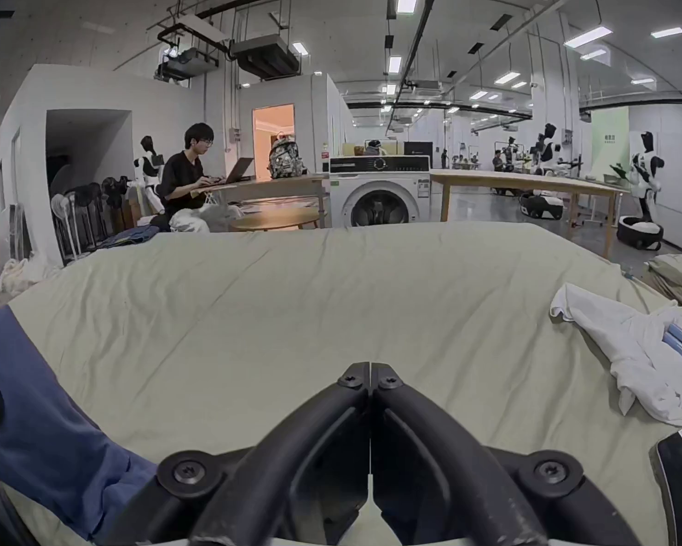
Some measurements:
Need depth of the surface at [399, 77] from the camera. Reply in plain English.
The camera is 6.75 m from the surface at [399, 77].
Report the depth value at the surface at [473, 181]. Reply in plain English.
The depth is 1.36 m.
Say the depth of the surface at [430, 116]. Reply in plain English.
Maybe 6.86 m.
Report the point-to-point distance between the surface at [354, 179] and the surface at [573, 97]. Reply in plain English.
Estimated: 6.88 m.
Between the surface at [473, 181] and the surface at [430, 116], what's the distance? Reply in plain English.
I get 7.25 m.
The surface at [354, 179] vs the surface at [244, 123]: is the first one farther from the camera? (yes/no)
no
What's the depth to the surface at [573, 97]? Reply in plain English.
3.55 m from the camera.
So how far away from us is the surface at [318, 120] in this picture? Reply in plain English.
Estimated at 5.63 m.
